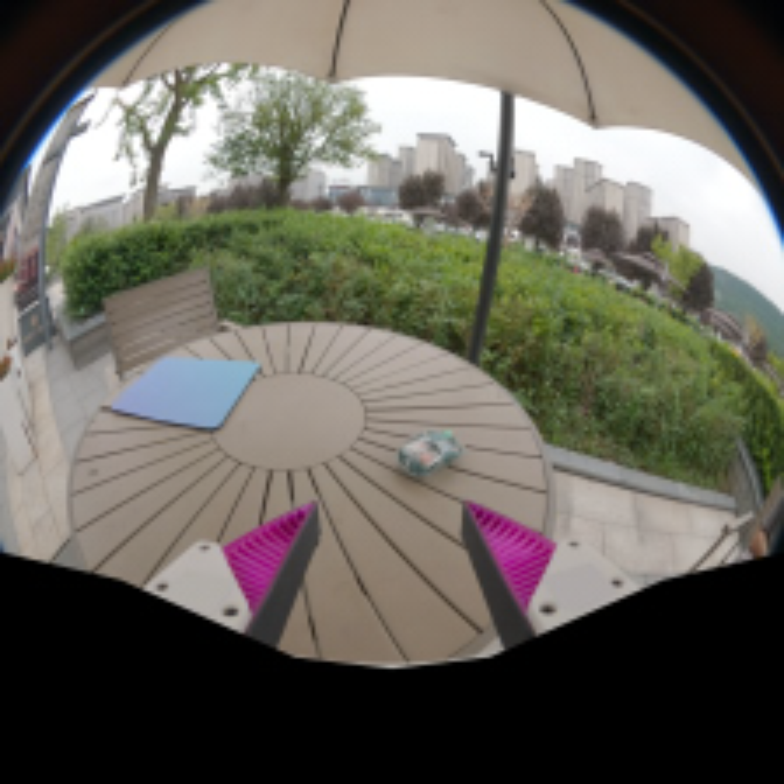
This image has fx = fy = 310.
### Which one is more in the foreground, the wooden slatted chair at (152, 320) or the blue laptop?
blue laptop

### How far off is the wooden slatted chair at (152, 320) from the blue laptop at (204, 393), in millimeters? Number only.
718

